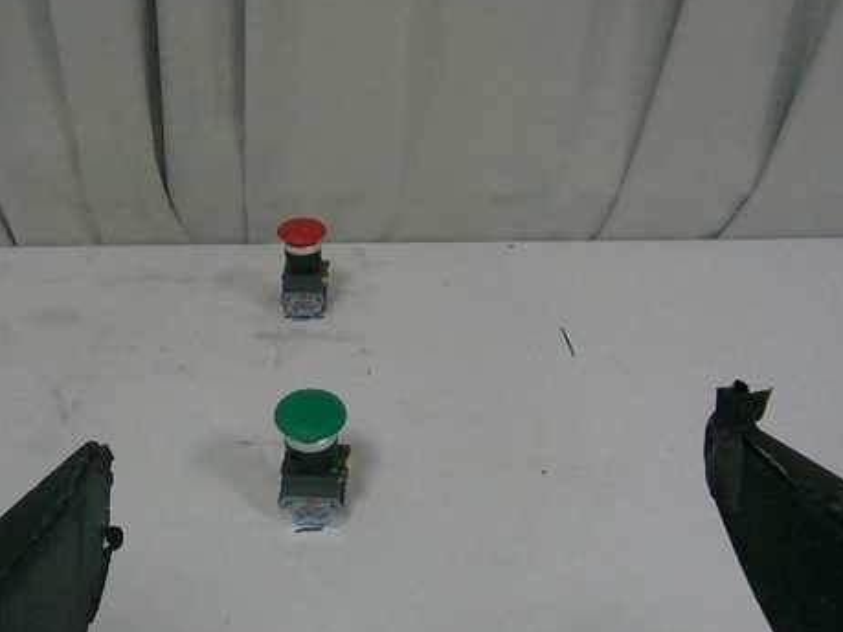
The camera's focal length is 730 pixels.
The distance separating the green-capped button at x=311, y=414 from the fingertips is 29cm.
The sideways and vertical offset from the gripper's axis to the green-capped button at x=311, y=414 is 1cm left and 18cm down.
